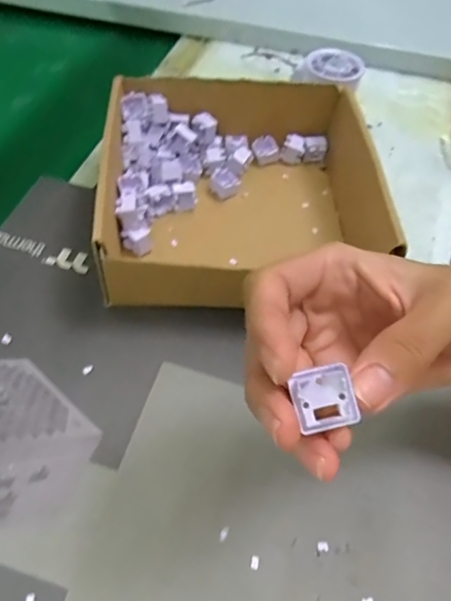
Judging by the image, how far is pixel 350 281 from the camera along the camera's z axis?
0.205 metres

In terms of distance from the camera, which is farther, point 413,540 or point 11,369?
point 11,369

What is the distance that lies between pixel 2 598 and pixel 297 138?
412mm

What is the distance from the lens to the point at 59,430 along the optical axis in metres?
0.302

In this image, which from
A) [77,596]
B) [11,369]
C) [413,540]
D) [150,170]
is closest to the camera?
[77,596]

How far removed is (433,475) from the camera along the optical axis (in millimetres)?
300

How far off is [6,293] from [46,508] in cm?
16.1

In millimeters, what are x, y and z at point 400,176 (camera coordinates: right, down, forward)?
(165, -117, 471)

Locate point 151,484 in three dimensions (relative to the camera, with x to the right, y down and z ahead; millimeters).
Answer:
(-43, 107, 287)

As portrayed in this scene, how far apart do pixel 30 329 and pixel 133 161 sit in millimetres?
166

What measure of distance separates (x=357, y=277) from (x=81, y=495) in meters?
0.199

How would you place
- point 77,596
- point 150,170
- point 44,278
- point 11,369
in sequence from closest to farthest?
point 77,596 → point 11,369 → point 44,278 → point 150,170

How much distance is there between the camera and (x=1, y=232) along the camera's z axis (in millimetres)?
396

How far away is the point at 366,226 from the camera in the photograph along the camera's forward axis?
35.6 cm

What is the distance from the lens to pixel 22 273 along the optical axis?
37.2cm

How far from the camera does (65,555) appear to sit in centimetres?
26.4

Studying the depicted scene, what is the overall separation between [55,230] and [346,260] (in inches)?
10.78

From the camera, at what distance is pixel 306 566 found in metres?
0.270

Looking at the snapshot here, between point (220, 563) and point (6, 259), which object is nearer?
point (220, 563)

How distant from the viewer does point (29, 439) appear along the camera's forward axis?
0.297 metres

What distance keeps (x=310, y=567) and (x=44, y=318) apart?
23.4 centimetres

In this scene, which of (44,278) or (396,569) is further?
(44,278)

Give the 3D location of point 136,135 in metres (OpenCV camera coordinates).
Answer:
(-0.075, -0.139, 0.411)
